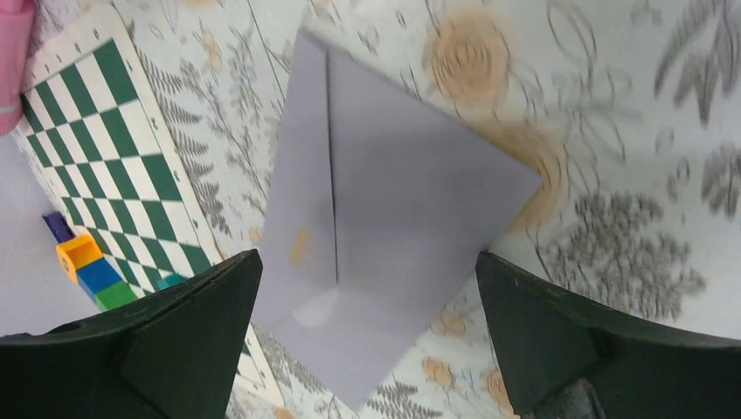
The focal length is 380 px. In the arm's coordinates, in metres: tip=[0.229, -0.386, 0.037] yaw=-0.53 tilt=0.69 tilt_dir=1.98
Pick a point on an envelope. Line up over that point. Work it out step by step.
Envelope: at (399, 194)
Spot straight below the gripper: (400, 231)
Offset right in the image ~ -0.002 m
Offset up in the image ~ 0.019 m
Image right, in the arm's axes = (cos(yaw), sin(yaw)) = (cos(-0.53), sin(-0.53)) = (0.863, -0.506)
Image up, in the arm's axes = (-sin(yaw), cos(yaw)) = (0.506, 0.863)
Move = offset right * image right + offset up * image up = -0.002 * (0.863, -0.506) + 0.019 * (0.506, 0.863) = (0.008, 0.017) m
Target = tip + move = (0.229, -0.386) + (0.008, 0.017) = (0.237, -0.369) m
Distance to move = sqrt(0.008**2 + 0.017**2) = 0.019 m
Lined up before the move (within 0.02 m)? 0.019 < 0.02, so yes
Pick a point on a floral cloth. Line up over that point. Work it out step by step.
Floral cloth: at (590, 83)
Spot straight below the gripper: (400, 231)
Offset right in the image ~ 0.060 m
Offset up in the image ~ 0.070 m
Image right, in the arm's axes = (cos(yaw), sin(yaw)) = (cos(-0.53), sin(-0.53)) = (0.863, -0.506)
Image up, in the arm's axes = (-sin(yaw), cos(yaw)) = (0.506, 0.863)
Move = offset right * image right + offset up * image up = 0.060 * (0.863, -0.506) + 0.070 * (0.506, 0.863) = (0.087, 0.030) m
Target = tip + move = (0.229, -0.386) + (0.087, 0.030) = (0.316, -0.356) m
Distance to move = sqrt(0.087**2 + 0.030**2) = 0.092 m
Lined up before the move (within 0.02 m)? 0.092 >= 0.02, so no
